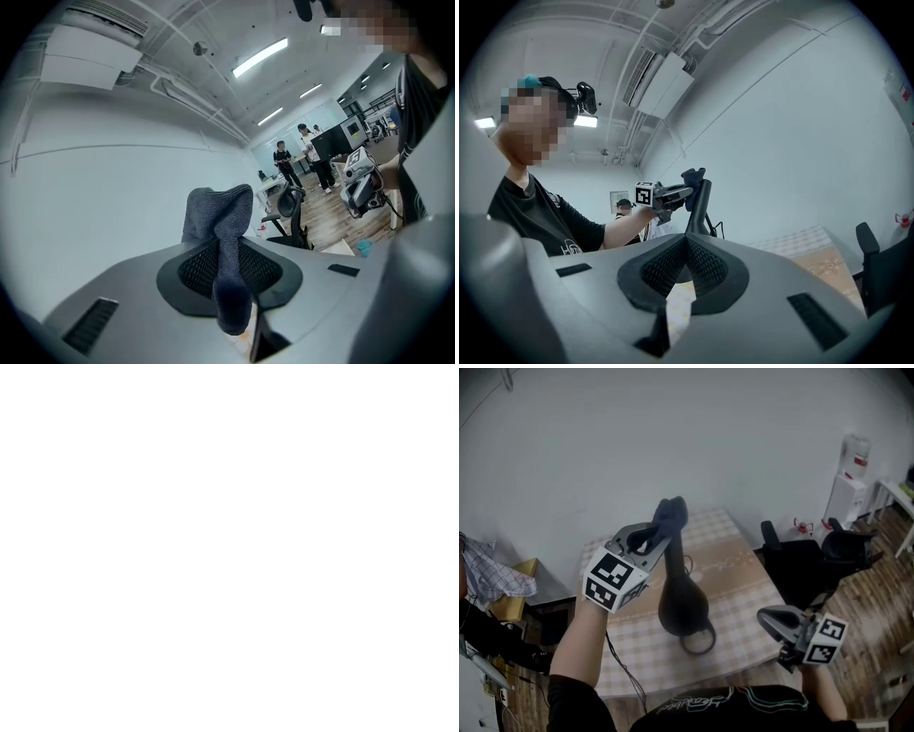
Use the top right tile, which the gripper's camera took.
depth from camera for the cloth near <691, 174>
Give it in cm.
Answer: 33.7 cm.
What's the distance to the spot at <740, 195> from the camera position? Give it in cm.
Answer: 100.7 cm.
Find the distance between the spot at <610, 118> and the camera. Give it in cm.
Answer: 147.5 cm.
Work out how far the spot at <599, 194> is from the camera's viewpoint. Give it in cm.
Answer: 214.7 cm.
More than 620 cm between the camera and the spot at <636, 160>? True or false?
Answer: False.
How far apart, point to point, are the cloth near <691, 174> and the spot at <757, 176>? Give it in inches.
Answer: 32.9 in.
